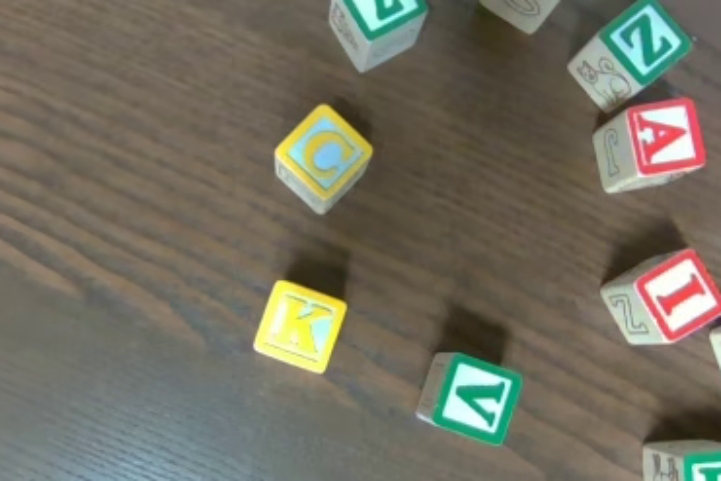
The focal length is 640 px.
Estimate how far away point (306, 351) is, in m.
0.25
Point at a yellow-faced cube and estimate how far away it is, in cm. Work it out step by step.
Position in the image: (301, 326)
Edge pixels: (287, 363), (313, 290)
Size in pixels = sqrt((313 - 287)**2 + (363 - 290)**2) = 77 px
True size ~ 3.1 cm
Depth = focal length * true size / size in pixels = 640 * 3.1 / 77 = 25.8 cm
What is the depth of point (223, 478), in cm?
27.7
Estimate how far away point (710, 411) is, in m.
0.28
